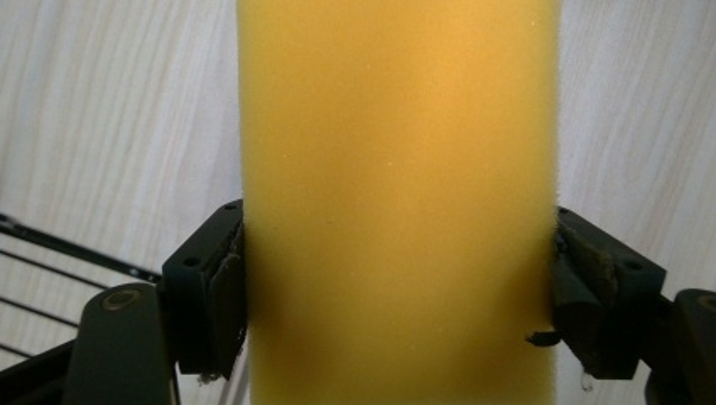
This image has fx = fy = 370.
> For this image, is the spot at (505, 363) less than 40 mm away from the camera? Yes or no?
No.
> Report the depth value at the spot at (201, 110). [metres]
0.180 m.
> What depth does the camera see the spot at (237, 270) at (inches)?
3.1 in.
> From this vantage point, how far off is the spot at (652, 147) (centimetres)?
16.8 cm.
